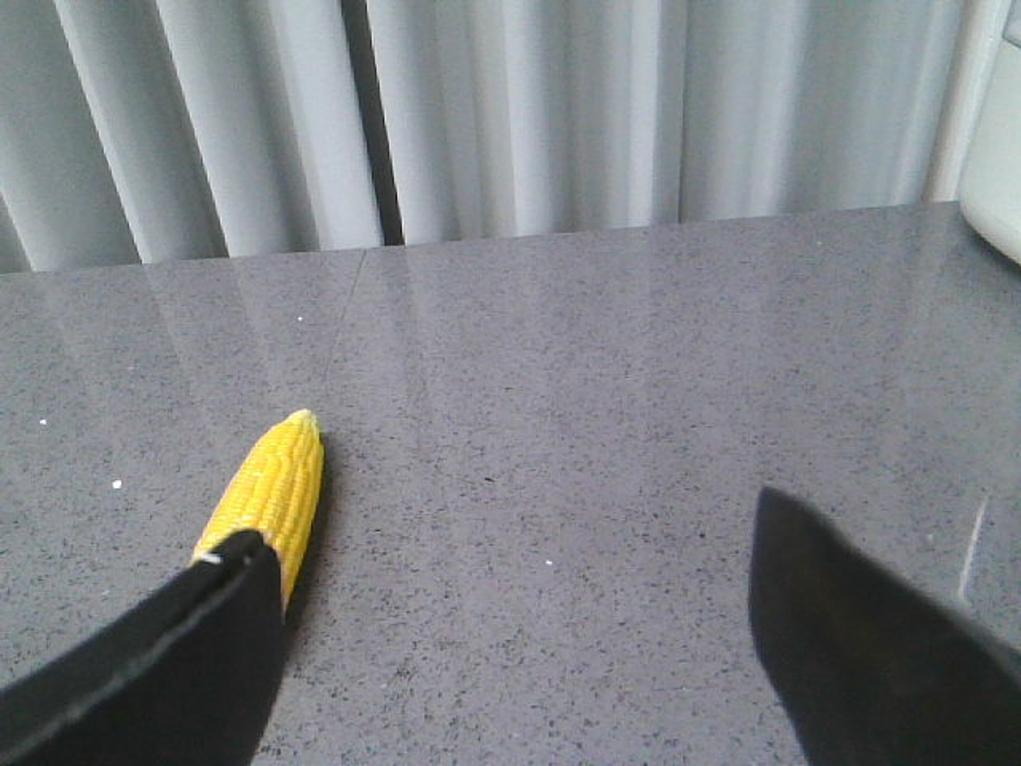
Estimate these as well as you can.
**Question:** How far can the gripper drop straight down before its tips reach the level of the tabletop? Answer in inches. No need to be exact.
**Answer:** 9 inches

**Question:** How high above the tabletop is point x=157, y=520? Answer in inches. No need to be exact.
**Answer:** 0 inches

